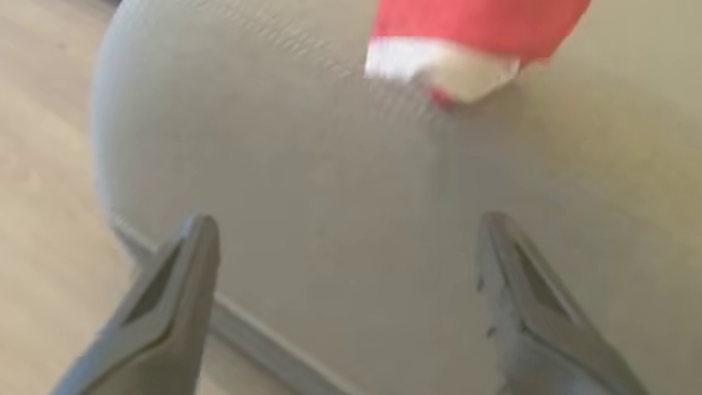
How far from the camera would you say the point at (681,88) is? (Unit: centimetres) ~42.1 centimetres
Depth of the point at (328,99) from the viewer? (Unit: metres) ~0.414 metres
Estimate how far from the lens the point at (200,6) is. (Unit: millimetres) ~451 millimetres
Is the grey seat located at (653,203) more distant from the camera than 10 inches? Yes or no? yes
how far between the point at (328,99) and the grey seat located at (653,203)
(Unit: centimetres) ~20.1 centimetres
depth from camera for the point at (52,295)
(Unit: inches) ~25.3 inches
